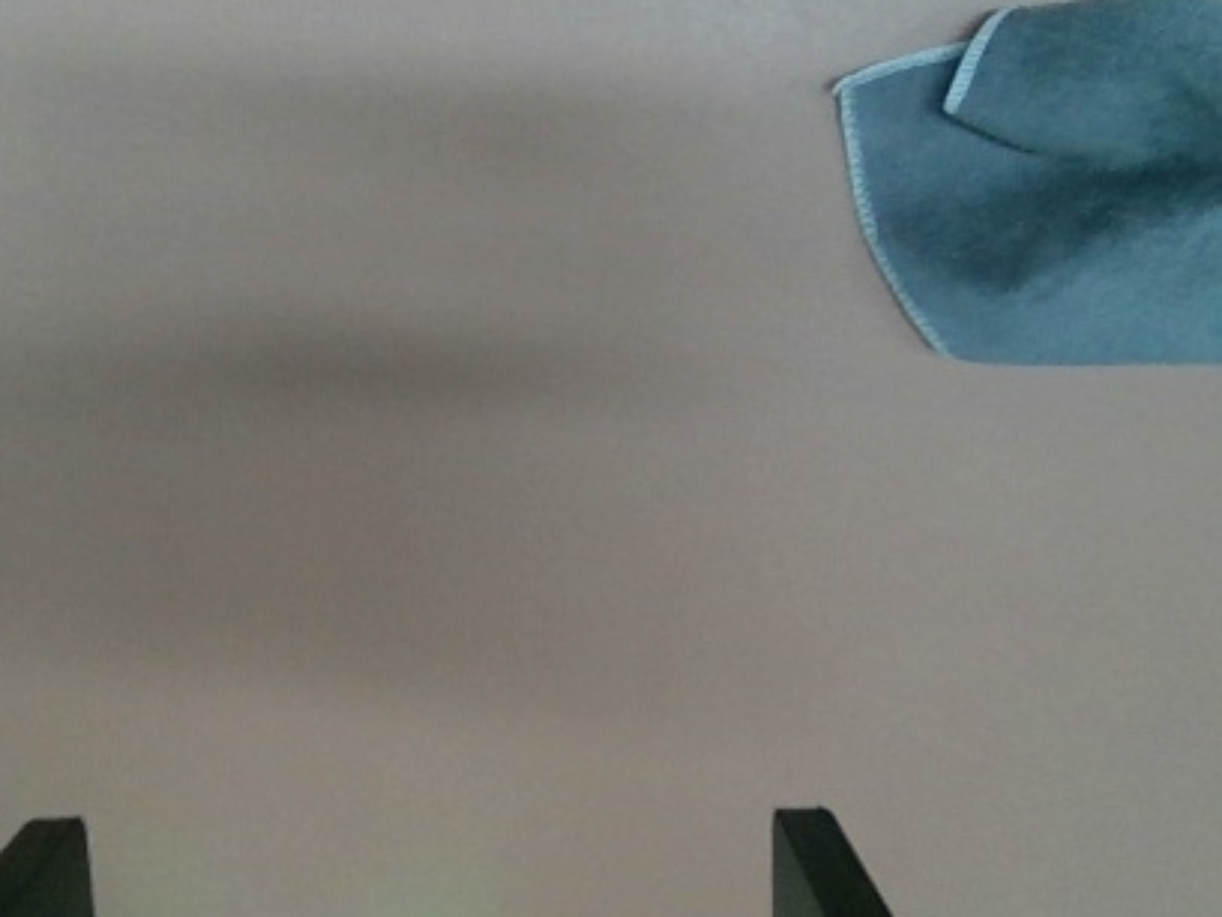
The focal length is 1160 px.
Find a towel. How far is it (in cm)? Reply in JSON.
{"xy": [1109, 178], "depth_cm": 44.1}
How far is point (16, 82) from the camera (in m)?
0.502
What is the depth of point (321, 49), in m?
0.483
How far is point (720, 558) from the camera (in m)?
0.544
